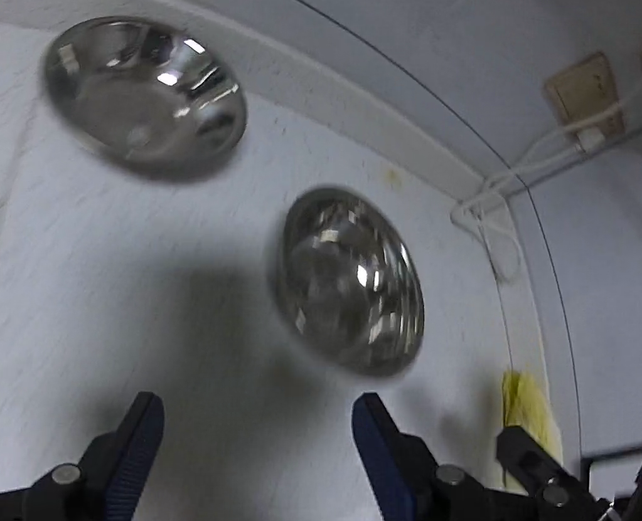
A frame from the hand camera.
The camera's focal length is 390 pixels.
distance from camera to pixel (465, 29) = 258mm
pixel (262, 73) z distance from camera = 270mm
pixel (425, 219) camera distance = 405mm
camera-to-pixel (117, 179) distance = 183mm
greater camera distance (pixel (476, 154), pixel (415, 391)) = pixel (476, 154)
